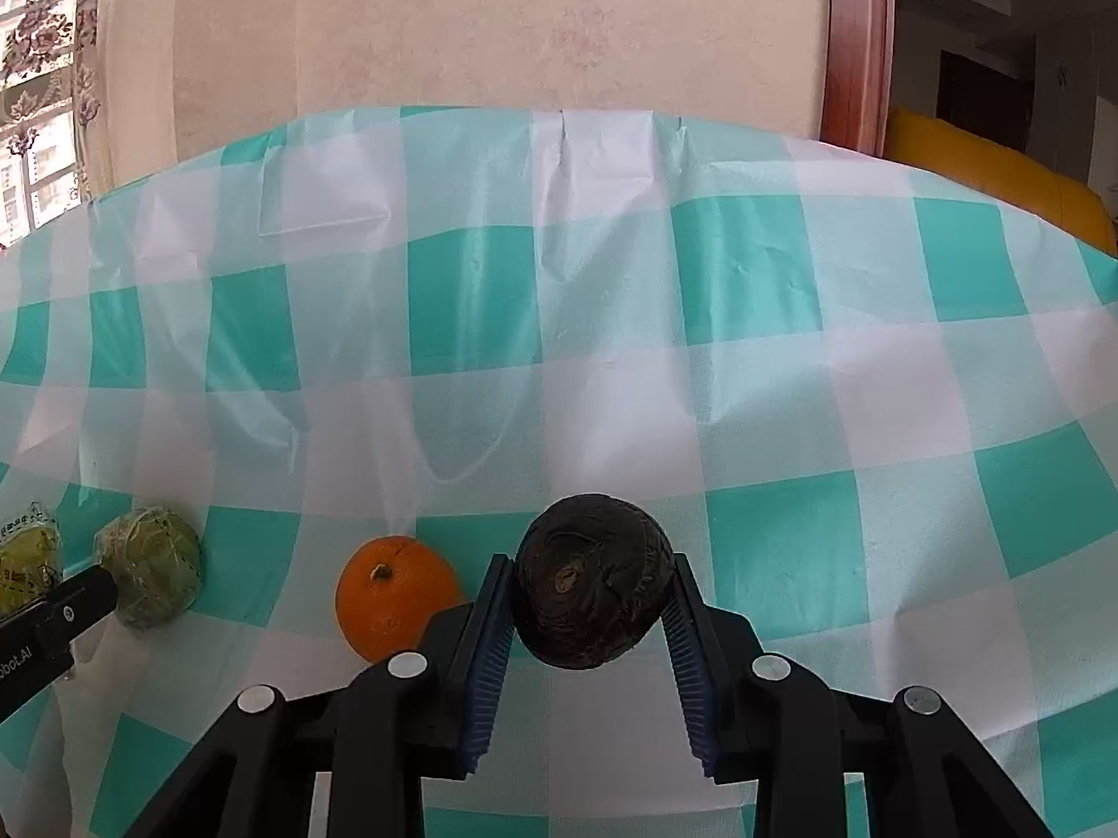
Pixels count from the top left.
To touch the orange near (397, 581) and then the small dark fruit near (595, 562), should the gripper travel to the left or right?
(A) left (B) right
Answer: (B)
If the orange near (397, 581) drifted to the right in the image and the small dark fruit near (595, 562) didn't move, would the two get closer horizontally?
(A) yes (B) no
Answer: (A)
